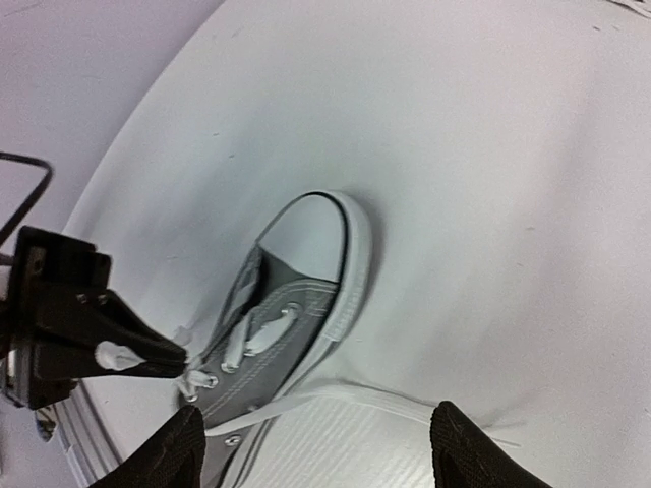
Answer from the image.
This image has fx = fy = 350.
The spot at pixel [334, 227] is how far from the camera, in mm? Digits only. 207
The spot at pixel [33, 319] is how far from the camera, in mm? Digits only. 134
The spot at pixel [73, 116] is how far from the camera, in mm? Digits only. 480
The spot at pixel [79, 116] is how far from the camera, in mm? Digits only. 488
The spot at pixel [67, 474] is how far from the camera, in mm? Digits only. 302
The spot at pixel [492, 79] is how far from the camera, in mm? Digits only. 236
